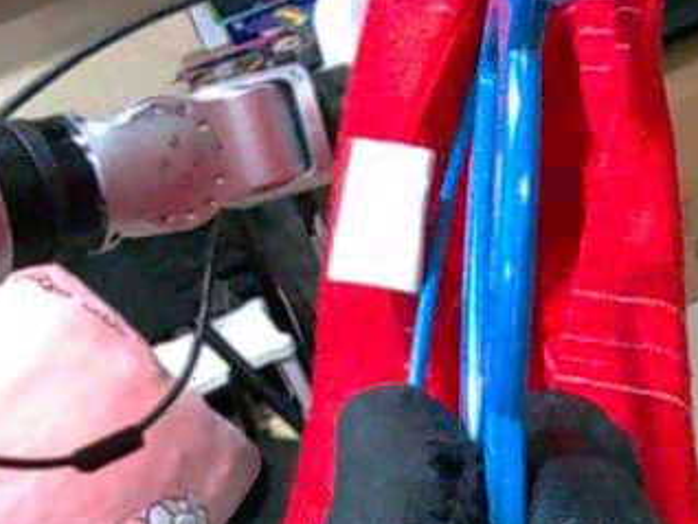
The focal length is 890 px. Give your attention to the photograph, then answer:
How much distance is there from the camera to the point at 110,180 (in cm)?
36.9

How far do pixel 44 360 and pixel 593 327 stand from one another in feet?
2.620

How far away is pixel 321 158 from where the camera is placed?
416 mm

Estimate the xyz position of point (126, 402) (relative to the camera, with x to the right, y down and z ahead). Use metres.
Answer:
(-0.223, 0.142, 0.897)

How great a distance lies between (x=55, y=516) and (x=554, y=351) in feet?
2.639

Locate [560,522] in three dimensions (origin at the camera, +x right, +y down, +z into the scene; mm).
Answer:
(17, 21, 68)

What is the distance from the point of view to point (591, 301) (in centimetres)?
13.6

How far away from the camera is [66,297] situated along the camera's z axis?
0.895 meters

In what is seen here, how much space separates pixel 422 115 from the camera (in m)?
0.145

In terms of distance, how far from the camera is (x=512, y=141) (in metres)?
0.084

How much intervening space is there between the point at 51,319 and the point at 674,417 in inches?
32.32

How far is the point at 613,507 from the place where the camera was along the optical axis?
0.069 meters

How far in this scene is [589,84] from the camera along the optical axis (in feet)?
0.478

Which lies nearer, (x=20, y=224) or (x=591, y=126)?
(x=591, y=126)

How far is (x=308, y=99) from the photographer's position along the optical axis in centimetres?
41.2

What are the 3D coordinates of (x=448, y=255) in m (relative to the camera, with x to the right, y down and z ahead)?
(0.016, -0.001, 0.143)

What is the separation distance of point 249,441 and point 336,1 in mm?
731
